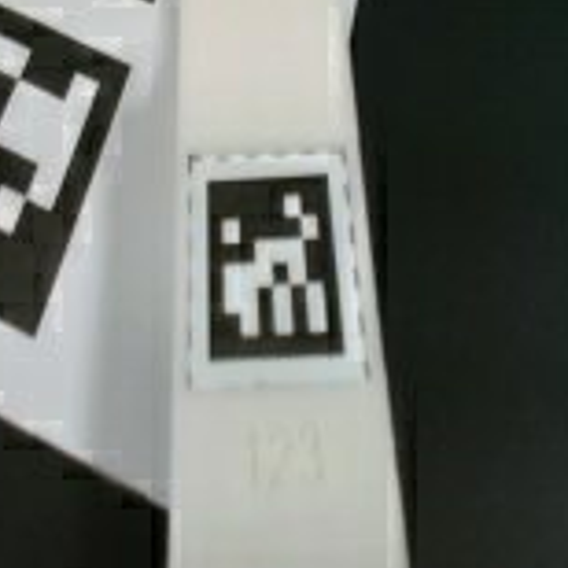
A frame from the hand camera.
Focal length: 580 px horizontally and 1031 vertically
Tell me the distance between the camera and the point at [153, 544]. Report lengths in m. Leave out the unit.
Answer:
0.102
camera distance: the point at [521, 544] less than the point at [507, 274]? Write 1 for yes and 0 for no.
Answer:
1
depth of the point at [108, 414]
Report lengths in m. Leave out the unit.
Answer:
0.109
Tell me the distance between the camera and the point at [167, 525]. Report lengths in m. Leave out the unit.
Answer:
0.103
